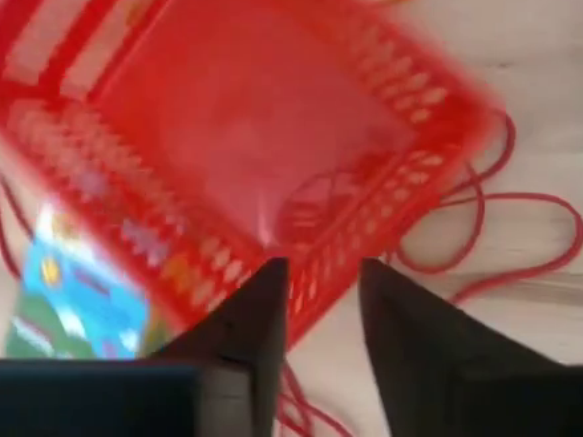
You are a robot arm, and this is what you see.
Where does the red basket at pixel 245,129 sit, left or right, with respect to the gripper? Left, no doubt.
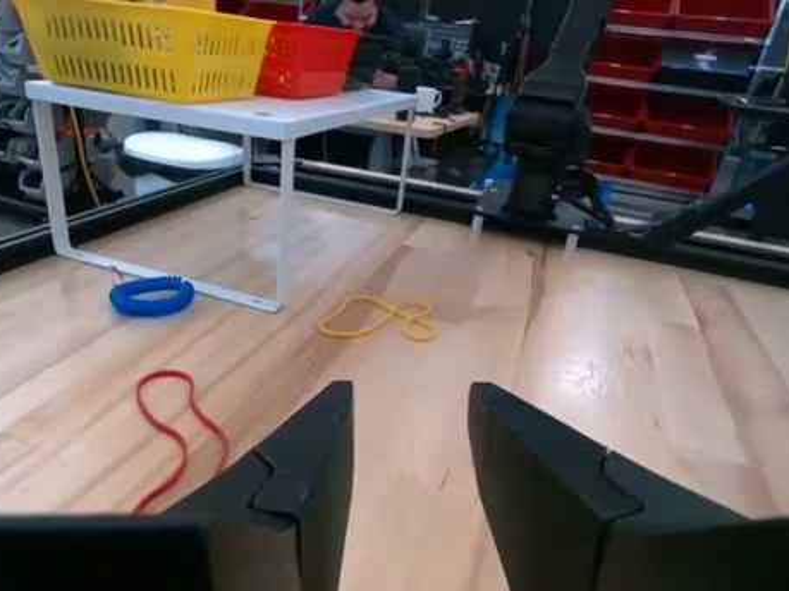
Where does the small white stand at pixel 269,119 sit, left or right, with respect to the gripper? Left, no doubt.
